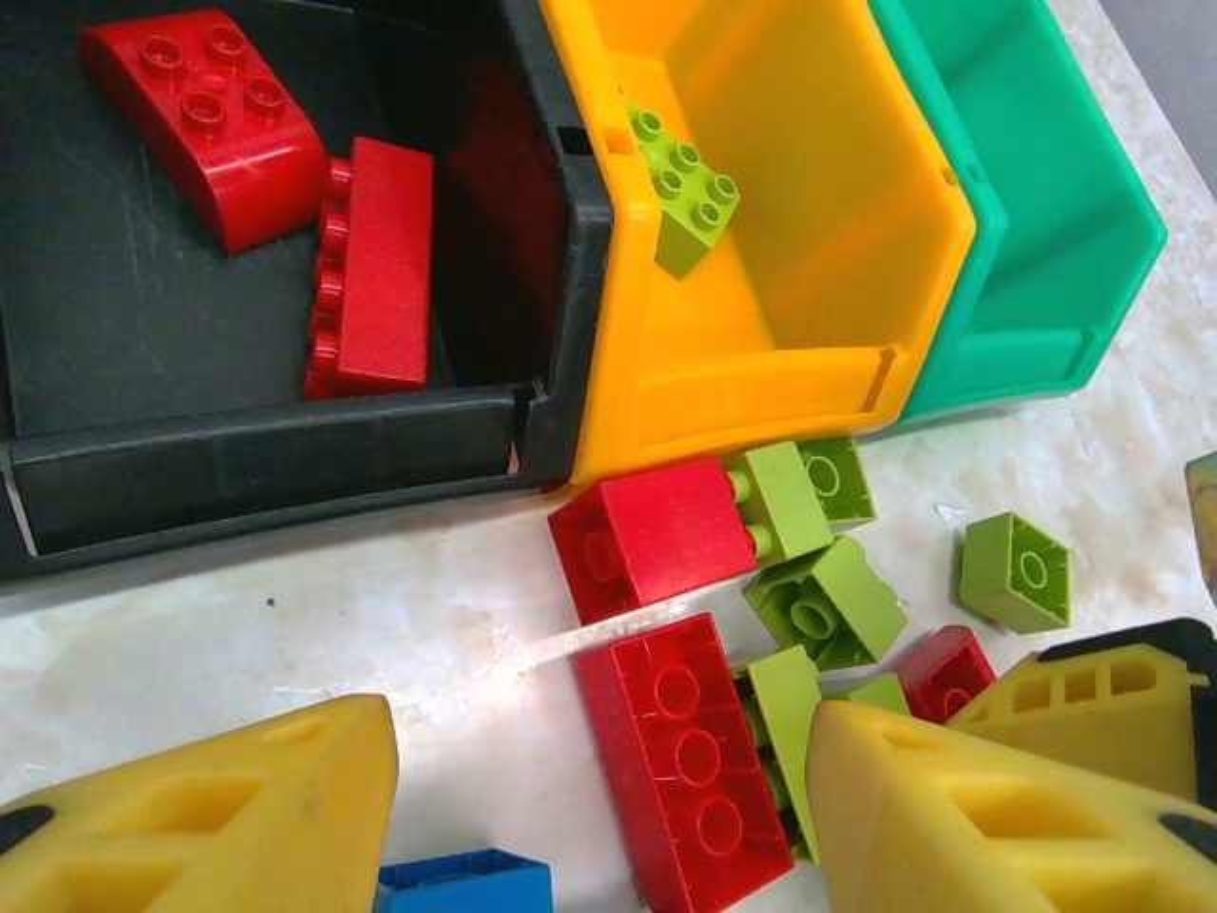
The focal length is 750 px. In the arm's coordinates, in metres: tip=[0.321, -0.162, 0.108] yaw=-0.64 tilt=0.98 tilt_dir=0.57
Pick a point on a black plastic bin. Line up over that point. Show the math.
Black plastic bin: pixel (269, 466)
Where the gripper would land: (407, 765)
Offset right in the image ≈ -0.041 m
Offset up in the image ≈ 0.050 m
Image right, in the arm's axes = (cos(yaw), sin(yaw)) = (cos(-0.64), sin(-0.64)) = (0.802, -0.597)
Image up, in the arm's axes = (-sin(yaw), cos(yaw)) = (0.597, 0.802)
Move = offset right × image right + offset up × image up = -0.041 × (0.802, -0.597) + 0.050 × (0.597, 0.802) = (-0.003, 0.065) m
Goal = tip + move = (0.321, -0.162) + (-0.003, 0.065) = (0.318, -0.097) m
Distance to move = √((-0.003)² + 0.065²) = 0.065 m
Lined up before moving (within 0.02 m)? 0.065 ≥ 0.02, so no
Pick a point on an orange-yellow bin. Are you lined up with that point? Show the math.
Orange-yellow bin: pixel (837, 364)
Where the gripper would land: (407, 765)
Offset right in the image ≈ 0.100 m
Offset up in the image ≈ 0.108 m
Image right, in the arm's axes = (cos(yaw), sin(yaw)) = (cos(-0.64), sin(-0.64)) = (0.802, -0.597)
Image up, in the arm's axes = (-sin(yaw), cos(yaw)) = (0.597, 0.802)
Move = offset right × image right + offset up × image up = 0.100 × (0.802, -0.597) + 0.108 × (0.597, 0.802) = (0.145, 0.027) m
Goal = tip + move = (0.321, -0.162) + (0.145, 0.027) = (0.466, -0.135) m
Distance to move = √(0.145² + 0.027²) = 0.147 m
Lined up (within 0.02 m)? 0.147 ≥ 0.02, so no
